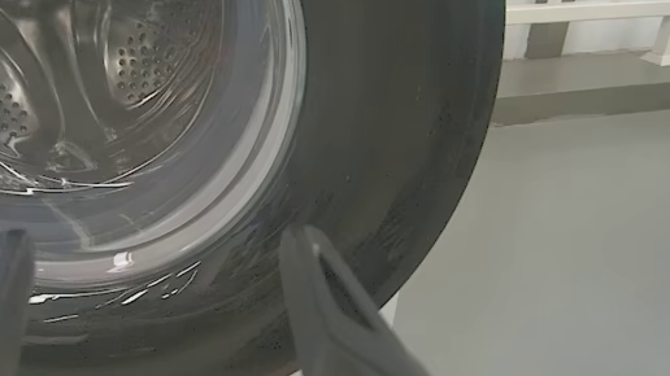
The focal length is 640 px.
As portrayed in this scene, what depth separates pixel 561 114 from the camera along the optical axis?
1645 millimetres

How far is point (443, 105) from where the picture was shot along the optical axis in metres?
0.37

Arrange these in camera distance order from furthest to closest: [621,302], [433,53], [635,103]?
[635,103]
[621,302]
[433,53]

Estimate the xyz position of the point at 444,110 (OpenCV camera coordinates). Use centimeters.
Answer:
(5.6, -4.1, 36.8)

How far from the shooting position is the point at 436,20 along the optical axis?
34.6 centimetres

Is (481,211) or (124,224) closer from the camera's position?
(124,224)

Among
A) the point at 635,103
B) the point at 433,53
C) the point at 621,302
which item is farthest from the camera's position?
the point at 635,103

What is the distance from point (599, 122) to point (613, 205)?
414 millimetres

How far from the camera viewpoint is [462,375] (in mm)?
819

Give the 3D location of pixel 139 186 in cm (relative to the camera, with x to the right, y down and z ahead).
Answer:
(-14.1, 0.1, 45.4)

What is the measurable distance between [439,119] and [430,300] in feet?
2.02

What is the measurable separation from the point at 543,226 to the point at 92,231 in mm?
881

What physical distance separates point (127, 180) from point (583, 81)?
4.851ft

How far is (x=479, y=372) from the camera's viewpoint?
0.83 m

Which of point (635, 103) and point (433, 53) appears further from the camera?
point (635, 103)

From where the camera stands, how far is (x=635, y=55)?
190.5 centimetres

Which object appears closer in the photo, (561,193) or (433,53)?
(433,53)

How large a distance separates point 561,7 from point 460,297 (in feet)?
3.33

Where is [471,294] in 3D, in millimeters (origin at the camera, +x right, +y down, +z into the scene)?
(179, 147, 972)

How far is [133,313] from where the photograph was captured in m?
0.43

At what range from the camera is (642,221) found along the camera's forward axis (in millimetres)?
1222

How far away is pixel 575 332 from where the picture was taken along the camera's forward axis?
93.0 centimetres

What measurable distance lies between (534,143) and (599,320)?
599mm
